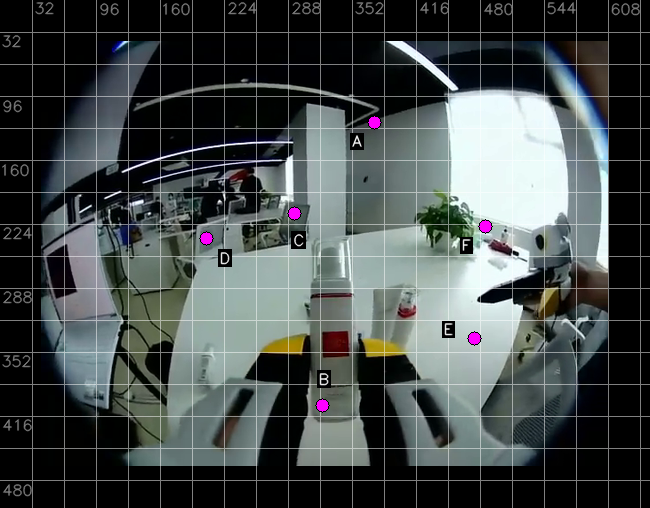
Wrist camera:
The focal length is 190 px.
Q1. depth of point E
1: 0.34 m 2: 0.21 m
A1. 1: 0.34 m

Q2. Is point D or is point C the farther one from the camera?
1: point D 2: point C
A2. 2: point C

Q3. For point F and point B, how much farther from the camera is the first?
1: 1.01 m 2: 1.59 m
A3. 2: 1.59 m

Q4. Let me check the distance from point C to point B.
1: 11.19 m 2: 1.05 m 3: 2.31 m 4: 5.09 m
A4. 3: 2.31 m

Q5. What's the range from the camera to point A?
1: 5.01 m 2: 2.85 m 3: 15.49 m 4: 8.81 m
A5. 2: 2.85 m

